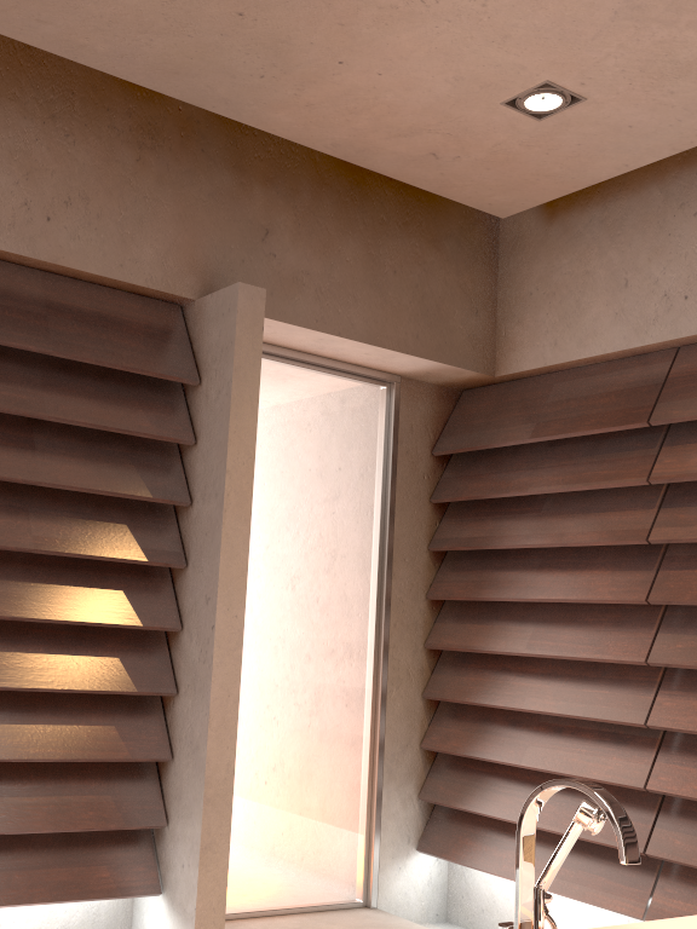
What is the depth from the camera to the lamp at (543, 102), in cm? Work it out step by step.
Edge pixels: (503, 103), (584, 99)
Physical span across the view ≈ 23.0 cm
Apparent span = sqrt((584 - 503)^2 + (103 - 99)^2) = 81 px
Focal length ≈ 1070 px
Distance from the camera = focal length * physical span / apparent span = 1070 * 23.0 / 81 = 303.8 cm
